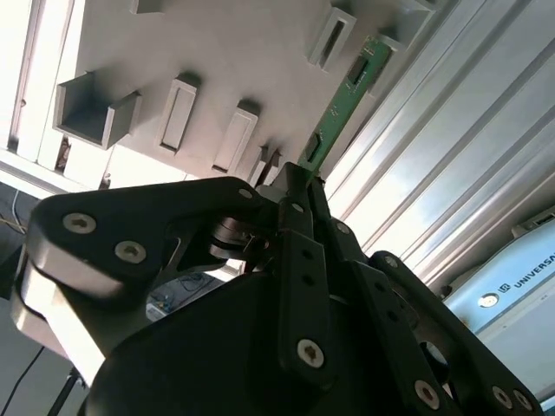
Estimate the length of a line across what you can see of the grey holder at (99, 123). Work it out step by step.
Actual size ≈ 5.2 cm
Edges: (56, 95), (131, 123)
Apparent size = √((131 − 56)² + (123 − 95)²) = 80 px
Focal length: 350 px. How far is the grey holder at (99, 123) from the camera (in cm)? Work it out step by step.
Depth = focal length × actual size ÷ apparent size = 350 × 5.2 ÷ 80 = 22.8 cm
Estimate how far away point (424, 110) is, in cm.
26.0
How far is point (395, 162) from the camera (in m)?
0.283
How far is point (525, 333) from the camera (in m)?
0.339
